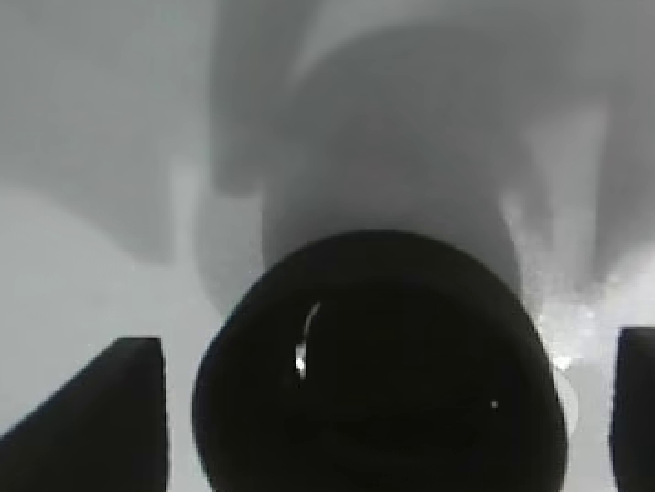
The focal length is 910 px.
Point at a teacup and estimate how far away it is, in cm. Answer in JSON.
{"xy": [381, 439], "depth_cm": 15.4}
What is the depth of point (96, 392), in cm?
9.9
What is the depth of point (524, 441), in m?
0.139
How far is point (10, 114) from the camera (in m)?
0.151
